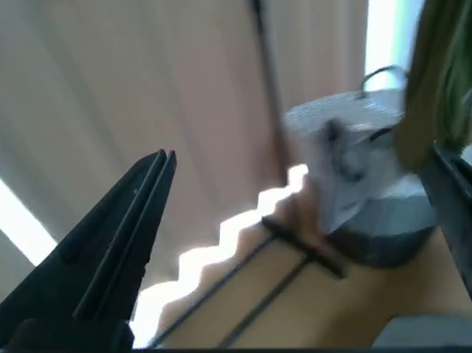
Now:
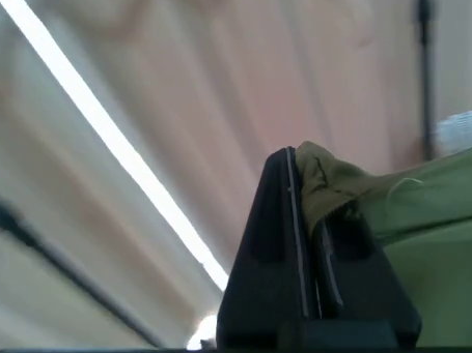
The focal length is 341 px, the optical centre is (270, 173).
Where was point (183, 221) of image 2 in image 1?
[26, 225]
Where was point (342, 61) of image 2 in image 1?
[191, 52]
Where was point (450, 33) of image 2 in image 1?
[283, 35]
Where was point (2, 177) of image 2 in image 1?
out of view
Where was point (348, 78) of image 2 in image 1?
[198, 69]
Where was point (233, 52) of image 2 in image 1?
[74, 32]
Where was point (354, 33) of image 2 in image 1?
[199, 26]
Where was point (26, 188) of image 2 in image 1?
out of view
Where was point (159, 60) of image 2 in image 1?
out of view
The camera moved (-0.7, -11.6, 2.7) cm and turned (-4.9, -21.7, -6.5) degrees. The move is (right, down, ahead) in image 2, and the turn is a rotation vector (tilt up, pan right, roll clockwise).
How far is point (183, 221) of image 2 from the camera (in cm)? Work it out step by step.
Same point in image 1: (26, 225)
Lens distortion: small
With the camera's turn undone = (26, 225) rotated by (4.9, 21.7, 6.5) degrees = (184, 173)
Disparity in y = 173 - 221 = -48 px
Pixels from centre = 173 - 173 = 0 px
Depth = (focal length * move down - pixels from centre * move ahead) / disparity = (341 * (-11.6) - 0 * 2.7) / (-48) = (-3955.6 - 0) / (-48) = -3955.6 / (-48) = 82.4 cm
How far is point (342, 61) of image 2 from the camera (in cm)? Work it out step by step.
Same point in image 1: (191, 52)
Lens distortion: small
With the camera's turn undone = (191, 52) rotated by (4.9, 21.7, 6.5) degrees = (338, 18)
Disparity in y = 18 - 61 = -43 px
Pixels from centre = 18 - 173 = -155 px
Depth = (focal length * move down - pixels from centre * move ahead) / disparity = (341 * (-11.6) - (-155) * 2.7) / (-43) = (-3955.6 - (-418.5)) / (-43) = -3537.1 / (-43) = 82.3 cm
